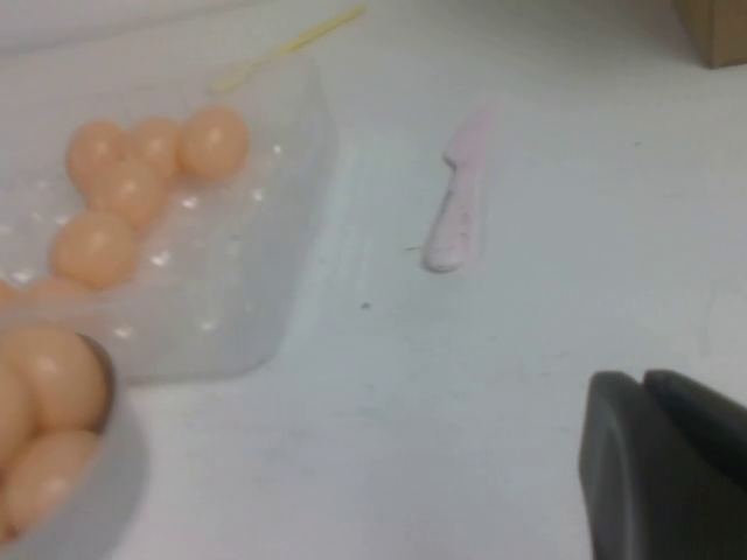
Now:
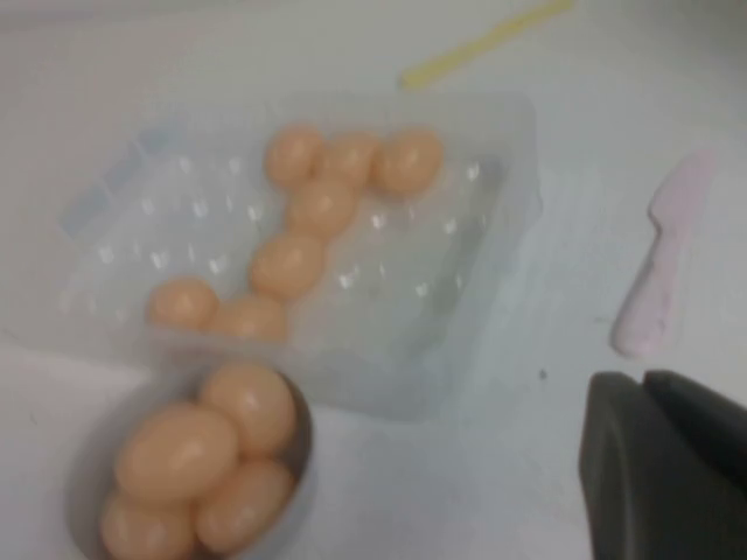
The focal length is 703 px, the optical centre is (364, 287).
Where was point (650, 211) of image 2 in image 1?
[445, 156]
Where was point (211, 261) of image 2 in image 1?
[17, 274]
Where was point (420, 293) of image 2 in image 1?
[232, 252]
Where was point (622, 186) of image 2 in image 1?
[420, 140]
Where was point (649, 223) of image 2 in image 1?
[445, 165]
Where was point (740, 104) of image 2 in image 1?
[516, 64]
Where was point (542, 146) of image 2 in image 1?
[346, 123]
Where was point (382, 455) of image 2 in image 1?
[197, 403]
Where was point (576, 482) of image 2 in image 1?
[393, 381]
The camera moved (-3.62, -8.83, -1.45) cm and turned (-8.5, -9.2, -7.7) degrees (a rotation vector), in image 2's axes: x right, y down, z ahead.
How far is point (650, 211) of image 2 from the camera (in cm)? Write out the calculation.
Match in image 1: (445, 156)
Lens distortion: small
With the camera's turn undone = (445, 156) rotated by (8.5, 9.2, 7.7) degrees = (594, 59)
Shift in y = 59 − 211 = -152 px
Pixels from centre = 59 − 287 = -228 px
Depth = (focal length × move down − pixels from centre × move ahead) / shift = (703 × (-8.83) − (-228) × (-1.45)) / (-152) = (-6207.49 − 330.6) / (-152) = -6538.09 / (-152) = 43.0 cm
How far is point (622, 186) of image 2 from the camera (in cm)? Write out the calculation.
Match in image 1: (420, 140)
Lens distortion: small
With the camera's turn undone = (420, 140) rotated by (8.5, 9.2, 7.7) degrees = (569, 38)
Shift in y = 38 − 186 = -148 px
Pixels from centre = 38 − 287 = -249 px
Depth = (focal length × move down − pixels from centre × move ahead) / shift = (703 × (-8.83) − (-249) × (-1.45)) / (-148) = (-6207.49 − 361.05) / (-148) = -6568.54 / (-148) = 44.4 cm
